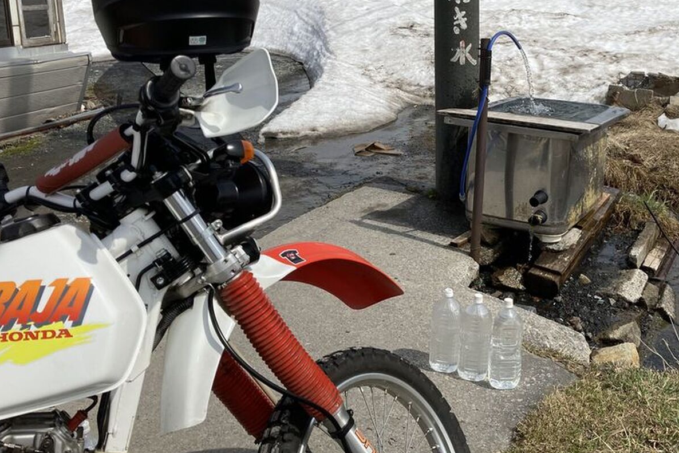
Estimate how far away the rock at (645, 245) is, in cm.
583.6
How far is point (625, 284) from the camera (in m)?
5.316
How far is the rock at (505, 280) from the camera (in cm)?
520.7
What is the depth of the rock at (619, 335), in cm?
468.4
